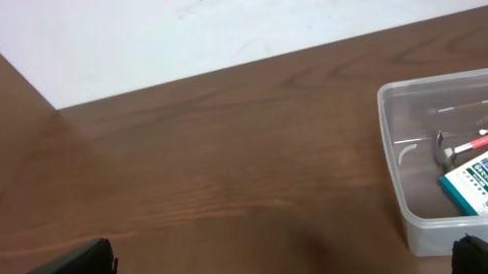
Would the gripper still be short of the box at x=455, y=104 after advancing 30 inches in the direction it points? nope
What lateral offset do the fingertips have to make up to be aligned with the box at x=455, y=104? (Unit: inches) 7.9 inches right
